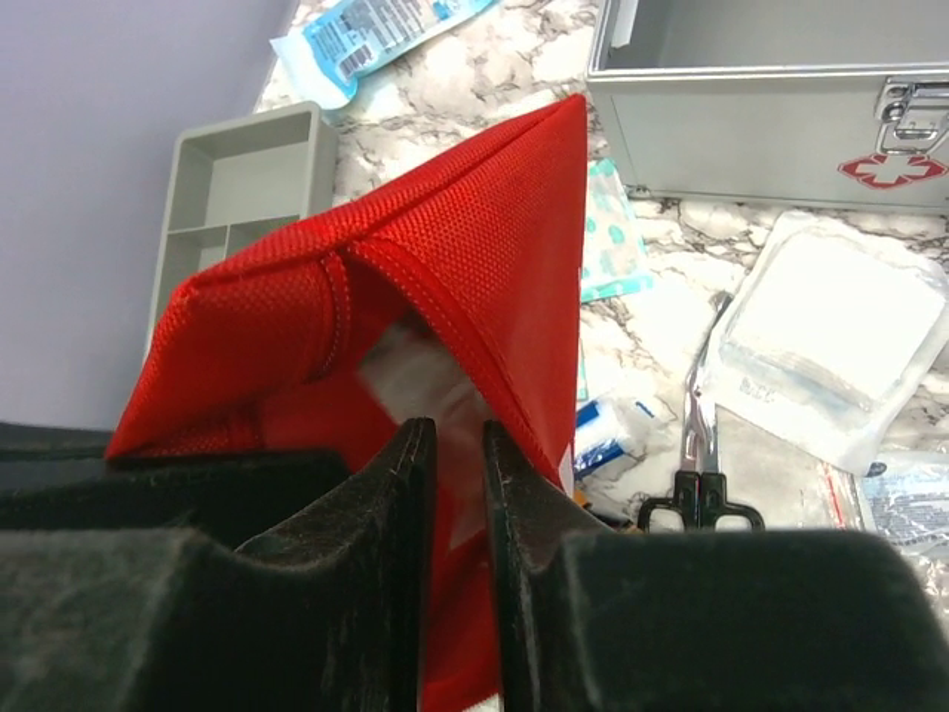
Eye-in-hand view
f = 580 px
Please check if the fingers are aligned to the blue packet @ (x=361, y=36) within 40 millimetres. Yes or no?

No.

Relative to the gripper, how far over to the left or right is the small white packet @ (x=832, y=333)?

Right by 181 millimetres.

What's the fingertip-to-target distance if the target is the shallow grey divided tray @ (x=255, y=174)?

409 millimetres.

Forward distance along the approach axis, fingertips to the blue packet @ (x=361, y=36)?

381 millimetres.

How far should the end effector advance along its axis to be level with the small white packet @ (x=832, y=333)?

112 millimetres.

